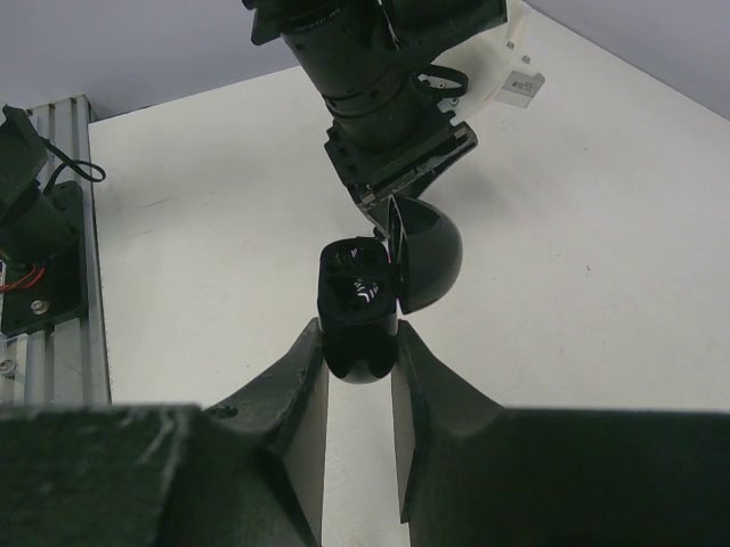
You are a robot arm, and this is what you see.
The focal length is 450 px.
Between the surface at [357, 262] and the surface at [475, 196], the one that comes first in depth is the surface at [357, 262].
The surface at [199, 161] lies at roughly 520 millimeters from the camera.
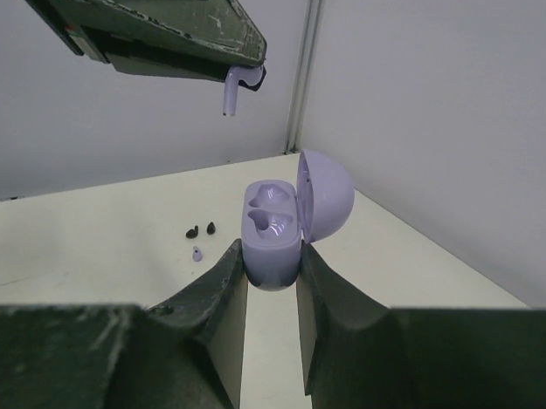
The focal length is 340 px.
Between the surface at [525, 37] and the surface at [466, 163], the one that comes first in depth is the surface at [525, 37].
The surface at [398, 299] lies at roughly 495 millimeters from the camera.
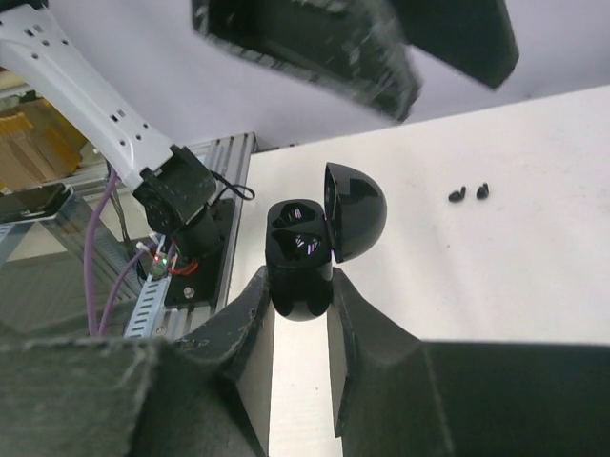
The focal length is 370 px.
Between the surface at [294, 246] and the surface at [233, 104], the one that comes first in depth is the surface at [294, 246].
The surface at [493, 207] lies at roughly 465 millimeters from the camera.
